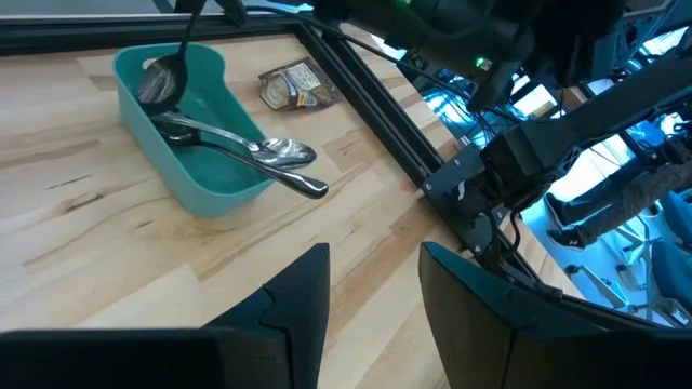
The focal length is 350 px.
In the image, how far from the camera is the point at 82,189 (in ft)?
0.888

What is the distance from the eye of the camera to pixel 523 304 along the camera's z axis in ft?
0.218

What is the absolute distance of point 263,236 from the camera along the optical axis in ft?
1.104

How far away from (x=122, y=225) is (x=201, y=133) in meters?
0.102

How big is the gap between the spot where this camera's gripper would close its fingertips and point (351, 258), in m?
0.275

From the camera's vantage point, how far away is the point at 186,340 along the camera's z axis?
0.034m

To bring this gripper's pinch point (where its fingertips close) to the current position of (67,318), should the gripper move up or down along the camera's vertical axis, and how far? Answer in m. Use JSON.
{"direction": "down", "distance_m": 0.061}

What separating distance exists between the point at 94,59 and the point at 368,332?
37.3cm

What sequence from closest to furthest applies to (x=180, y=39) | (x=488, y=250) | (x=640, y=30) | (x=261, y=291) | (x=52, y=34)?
(x=261, y=291) < (x=640, y=30) < (x=52, y=34) < (x=180, y=39) < (x=488, y=250)

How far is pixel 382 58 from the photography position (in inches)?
25.09

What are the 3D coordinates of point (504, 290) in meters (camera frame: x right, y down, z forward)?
(0.033, 0.019, 0.073)

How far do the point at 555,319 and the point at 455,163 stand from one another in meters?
0.506

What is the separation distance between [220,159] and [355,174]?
17.2cm

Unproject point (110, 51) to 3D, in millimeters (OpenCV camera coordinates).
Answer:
(-236, -146, 344)

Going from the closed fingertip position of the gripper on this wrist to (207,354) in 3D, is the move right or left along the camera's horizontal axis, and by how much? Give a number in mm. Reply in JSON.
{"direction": "left", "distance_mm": 24}

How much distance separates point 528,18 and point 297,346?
0.214 m

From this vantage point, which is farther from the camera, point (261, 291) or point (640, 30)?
point (640, 30)

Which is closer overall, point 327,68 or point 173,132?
point 173,132

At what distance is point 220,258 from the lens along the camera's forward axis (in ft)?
0.995

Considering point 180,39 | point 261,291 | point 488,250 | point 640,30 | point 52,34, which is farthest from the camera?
point 488,250

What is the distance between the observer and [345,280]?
14.26 inches

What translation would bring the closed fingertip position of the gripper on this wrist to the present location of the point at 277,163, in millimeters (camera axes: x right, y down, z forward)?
(-72, -49, 194)

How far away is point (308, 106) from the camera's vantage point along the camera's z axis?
45.6 cm

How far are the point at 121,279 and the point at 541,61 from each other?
0.330 meters

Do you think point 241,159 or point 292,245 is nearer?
point 241,159

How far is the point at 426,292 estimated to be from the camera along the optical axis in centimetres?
9.9

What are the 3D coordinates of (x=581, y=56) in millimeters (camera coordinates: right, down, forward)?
(142, -86, 211)
